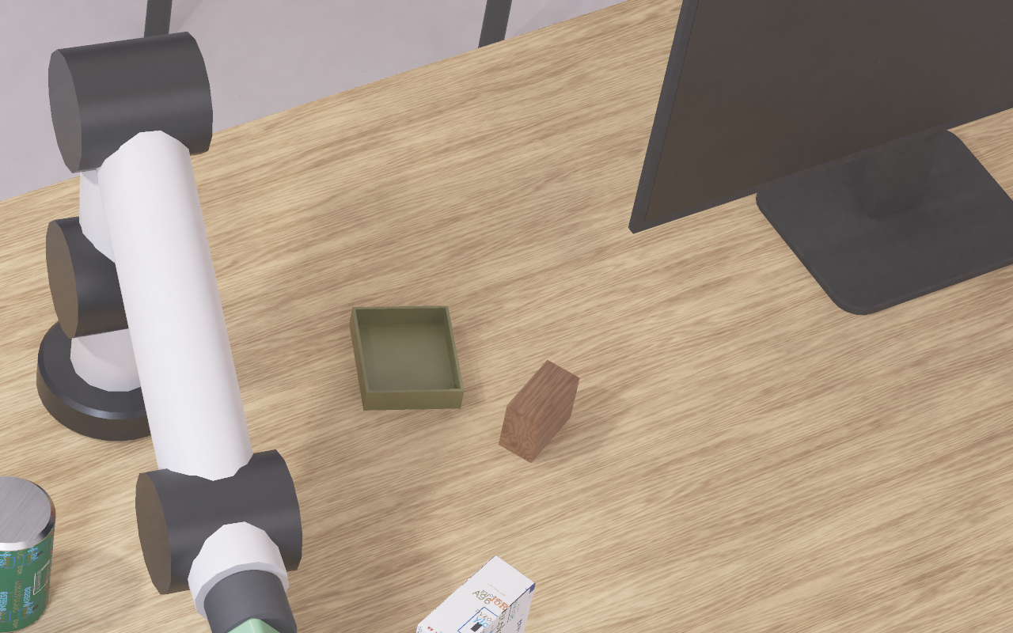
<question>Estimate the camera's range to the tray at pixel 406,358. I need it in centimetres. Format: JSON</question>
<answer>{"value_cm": 325}</answer>
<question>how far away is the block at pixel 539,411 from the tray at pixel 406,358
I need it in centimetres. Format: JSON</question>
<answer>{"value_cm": 14}</answer>
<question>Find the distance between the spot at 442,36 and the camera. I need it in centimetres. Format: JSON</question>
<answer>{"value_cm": 449}</answer>
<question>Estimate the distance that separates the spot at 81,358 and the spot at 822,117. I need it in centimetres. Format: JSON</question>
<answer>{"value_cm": 66}</answer>
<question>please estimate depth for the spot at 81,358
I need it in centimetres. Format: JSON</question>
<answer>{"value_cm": 313}</answer>
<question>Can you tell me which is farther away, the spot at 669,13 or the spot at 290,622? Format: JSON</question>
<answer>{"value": "spot at 669,13"}</answer>
